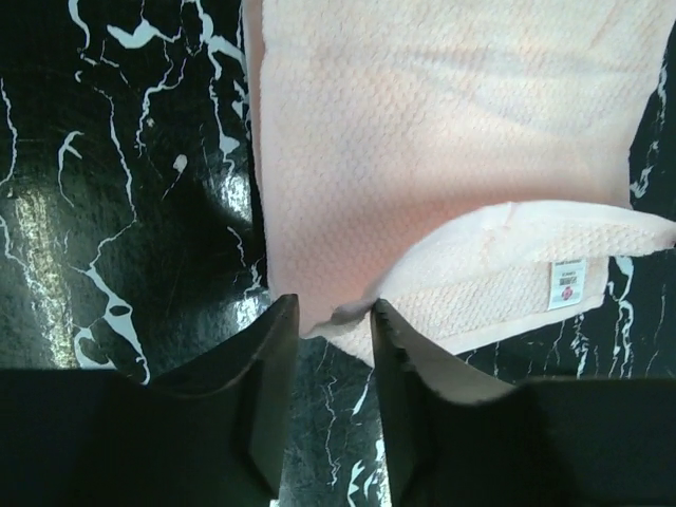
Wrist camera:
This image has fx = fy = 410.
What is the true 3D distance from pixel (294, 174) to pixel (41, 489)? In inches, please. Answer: 6.2 in
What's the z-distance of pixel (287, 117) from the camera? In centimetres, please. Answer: 16.9 cm
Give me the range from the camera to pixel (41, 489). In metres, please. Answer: 0.030 m
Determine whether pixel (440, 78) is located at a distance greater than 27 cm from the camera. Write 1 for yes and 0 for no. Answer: 0
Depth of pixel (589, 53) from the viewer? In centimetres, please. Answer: 23.1 cm
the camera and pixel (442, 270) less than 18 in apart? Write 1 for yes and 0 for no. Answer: 1
